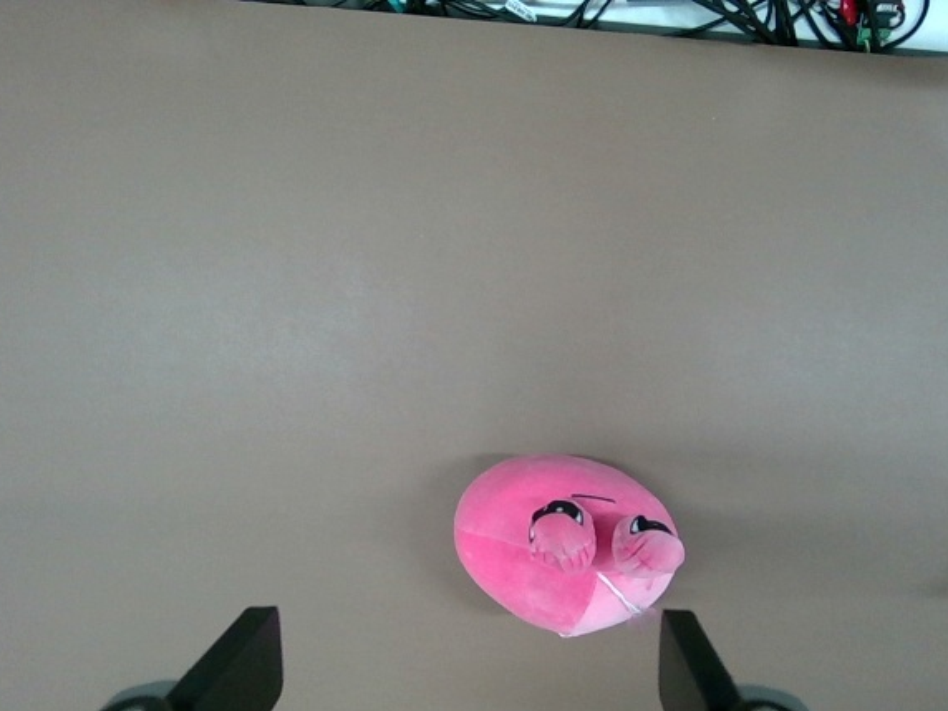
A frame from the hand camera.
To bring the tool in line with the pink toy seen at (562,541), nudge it right.
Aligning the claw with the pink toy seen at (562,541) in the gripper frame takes 0.045 meters to the right and 0.054 meters down.
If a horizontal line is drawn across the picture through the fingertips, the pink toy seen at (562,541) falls above it.
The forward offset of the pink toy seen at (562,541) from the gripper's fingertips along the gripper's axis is 0.268 meters.
